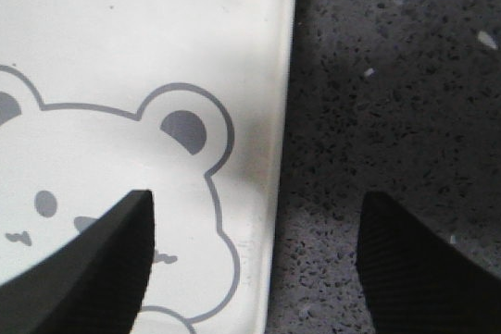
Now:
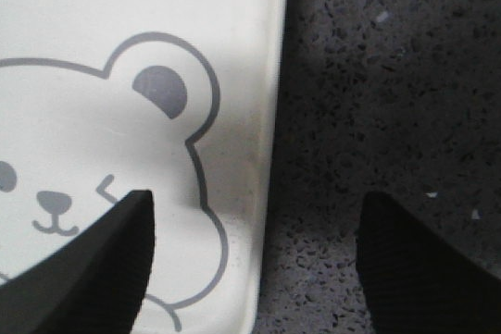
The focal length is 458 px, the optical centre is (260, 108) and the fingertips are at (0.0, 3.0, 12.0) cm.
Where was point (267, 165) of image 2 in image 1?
[275, 191]
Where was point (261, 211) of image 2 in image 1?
[269, 235]
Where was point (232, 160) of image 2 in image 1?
[244, 191]
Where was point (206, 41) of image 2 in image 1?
[222, 90]
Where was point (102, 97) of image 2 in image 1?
[134, 136]
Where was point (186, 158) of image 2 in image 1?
[204, 189]
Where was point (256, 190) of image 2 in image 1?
[264, 217]
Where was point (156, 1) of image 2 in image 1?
[182, 57]
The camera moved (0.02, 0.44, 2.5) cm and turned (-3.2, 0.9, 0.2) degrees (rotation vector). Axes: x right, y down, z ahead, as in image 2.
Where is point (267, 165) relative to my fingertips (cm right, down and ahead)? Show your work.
Match in image 1: (275, 191)
Lens distortion: small
With the camera's turn undone = (275, 191) rotated by (3.2, -0.9, -0.2) degrees = (268, 165)
Parallax in x = 268 - 267 = 1 px, too small to triangulate
Estimated depth ≈ 14.0 cm
Right of the camera = (x - centre x) × depth / focal length = (267 - 260) × 14.0 / 458 = 0.2 cm
Down from the camera = (y - centre y) × depth / focal length = (165 - 108) × 14.0 / 458 = 1.7 cm
Offset = (right, down, depth) - fingertips = (0.2, 1.7, 14.0) - (0.0, 3.0, 12.0) = (0.2, -1.3, 2.0) cm
Between the fingers? no
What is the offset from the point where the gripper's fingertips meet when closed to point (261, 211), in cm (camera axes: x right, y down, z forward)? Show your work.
Match in image 1: (269, 235)
Lens distortion: small
With the camera's turn undone = (269, 235) rotated by (3.2, -0.9, -0.2) degrees = (262, 208)
Parallax in y = 208 - 211 = -3 px, too small to triangulate
Estimated depth ≈ 14.4 cm
Right of the camera = (x - centre x) × depth / focal length = (261 - 260) × 14.4 / 458 = 0.0 cm
Down from the camera = (y - centre y) × depth / focal length = (211 - 108) × 14.4 / 458 = 3.2 cm
Offset = (right, down, depth) - fingertips = (0.0, 3.2, 14.4) - (0.0, 3.0, 12.0) = (0.0, 0.2, 2.4) cm
Between the fingers? no
